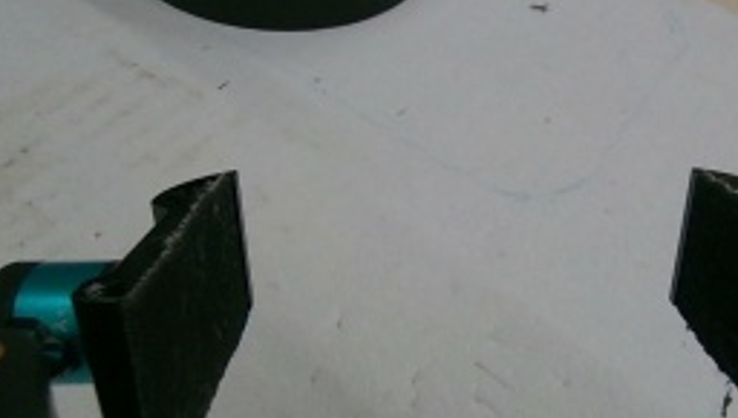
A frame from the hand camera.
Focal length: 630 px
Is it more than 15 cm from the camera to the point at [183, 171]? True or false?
true
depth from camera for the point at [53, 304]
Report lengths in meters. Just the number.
0.081
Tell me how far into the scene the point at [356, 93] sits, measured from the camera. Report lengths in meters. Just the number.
0.257
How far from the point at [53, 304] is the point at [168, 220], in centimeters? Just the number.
1.9
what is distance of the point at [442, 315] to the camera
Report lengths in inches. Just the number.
7.4
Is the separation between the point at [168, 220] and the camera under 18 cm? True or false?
true
